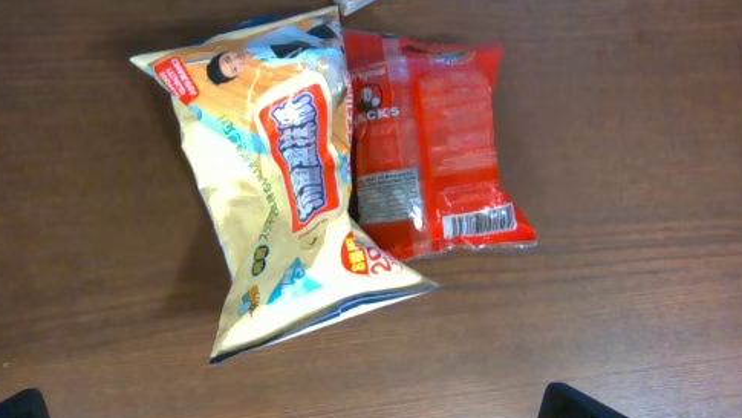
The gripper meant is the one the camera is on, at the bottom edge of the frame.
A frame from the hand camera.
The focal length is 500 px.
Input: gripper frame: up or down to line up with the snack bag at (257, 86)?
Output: up
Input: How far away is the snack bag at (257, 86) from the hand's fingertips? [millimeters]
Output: approximately 226 millimeters
